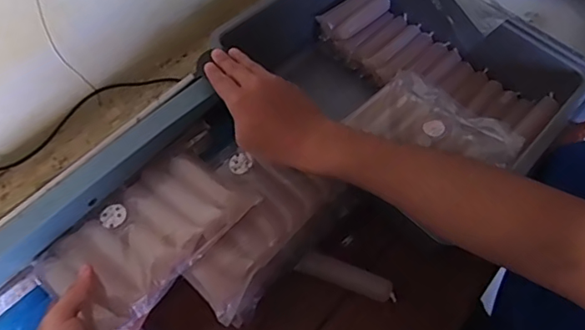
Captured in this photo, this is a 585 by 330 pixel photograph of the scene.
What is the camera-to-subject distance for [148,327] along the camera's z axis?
57.9cm

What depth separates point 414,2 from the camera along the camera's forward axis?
0.708 m

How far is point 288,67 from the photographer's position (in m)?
0.775

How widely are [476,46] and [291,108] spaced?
0.330 metres

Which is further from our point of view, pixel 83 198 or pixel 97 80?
pixel 97 80

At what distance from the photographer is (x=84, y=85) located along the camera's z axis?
64.8 cm

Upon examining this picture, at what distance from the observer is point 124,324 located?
0.503 metres

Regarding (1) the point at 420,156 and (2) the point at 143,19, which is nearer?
(1) the point at 420,156

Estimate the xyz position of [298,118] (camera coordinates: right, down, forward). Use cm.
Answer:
(0.8, -4.5, 47.8)

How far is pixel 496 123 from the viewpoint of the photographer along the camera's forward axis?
55.9cm

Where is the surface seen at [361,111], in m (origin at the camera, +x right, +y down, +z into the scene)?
(0.089, -0.068, 0.633)

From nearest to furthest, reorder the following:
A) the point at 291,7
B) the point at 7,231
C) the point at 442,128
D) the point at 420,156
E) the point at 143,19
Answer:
the point at 420,156, the point at 7,231, the point at 442,128, the point at 143,19, the point at 291,7

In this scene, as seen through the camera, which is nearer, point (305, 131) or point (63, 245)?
point (305, 131)

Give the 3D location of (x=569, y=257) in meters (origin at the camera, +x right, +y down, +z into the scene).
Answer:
(0.208, 0.069, 0.366)

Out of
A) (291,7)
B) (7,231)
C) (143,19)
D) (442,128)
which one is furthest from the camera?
(291,7)

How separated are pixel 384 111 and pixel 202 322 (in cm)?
30.4

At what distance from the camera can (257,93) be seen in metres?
0.484

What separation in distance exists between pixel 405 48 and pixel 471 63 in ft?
0.319

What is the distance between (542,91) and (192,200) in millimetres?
458

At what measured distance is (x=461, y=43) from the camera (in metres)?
0.685

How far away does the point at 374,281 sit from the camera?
571 millimetres

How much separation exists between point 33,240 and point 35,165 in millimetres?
156

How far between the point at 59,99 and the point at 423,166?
17.39 inches
